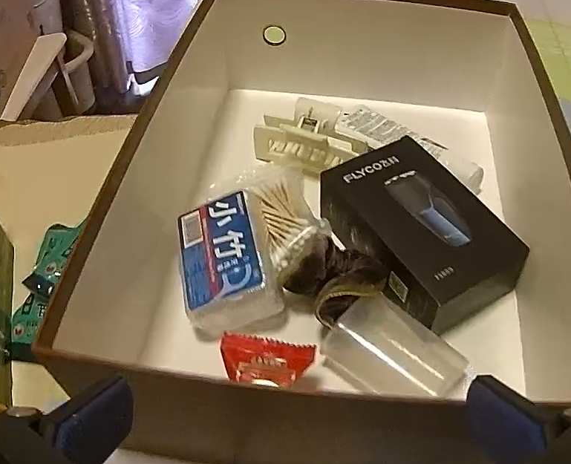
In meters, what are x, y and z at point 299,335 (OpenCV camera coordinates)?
(0.009, 0.064, 0.338)

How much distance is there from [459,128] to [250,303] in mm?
264

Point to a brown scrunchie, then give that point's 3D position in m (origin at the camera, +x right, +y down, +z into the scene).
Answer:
[335, 278], at (0.028, 0.026, 0.315)

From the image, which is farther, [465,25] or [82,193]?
[82,193]

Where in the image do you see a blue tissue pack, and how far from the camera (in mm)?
(223, 263), 328 mm

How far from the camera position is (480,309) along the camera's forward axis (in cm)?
34.5

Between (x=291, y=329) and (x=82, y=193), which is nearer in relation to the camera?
(x=291, y=329)

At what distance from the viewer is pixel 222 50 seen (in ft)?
1.512

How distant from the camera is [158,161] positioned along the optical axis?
1.097 feet

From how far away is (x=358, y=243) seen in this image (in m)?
0.360

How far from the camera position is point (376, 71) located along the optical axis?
0.466 meters

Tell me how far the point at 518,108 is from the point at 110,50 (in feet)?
5.045

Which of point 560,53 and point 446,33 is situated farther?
point 560,53

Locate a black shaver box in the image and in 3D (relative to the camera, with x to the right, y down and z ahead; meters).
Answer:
(424,233), at (0.085, 0.001, 0.333)

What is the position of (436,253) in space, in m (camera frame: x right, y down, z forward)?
(0.090, 0.013, 0.323)

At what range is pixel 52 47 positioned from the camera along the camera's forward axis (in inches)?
49.31

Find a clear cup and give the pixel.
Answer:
(394, 359)

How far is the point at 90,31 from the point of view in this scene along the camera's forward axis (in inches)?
62.64

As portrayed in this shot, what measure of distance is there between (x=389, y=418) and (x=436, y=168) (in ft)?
0.701

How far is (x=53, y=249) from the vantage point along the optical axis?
2.308ft

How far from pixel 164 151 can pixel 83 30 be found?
1.484 meters

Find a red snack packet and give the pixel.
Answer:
(268, 359)
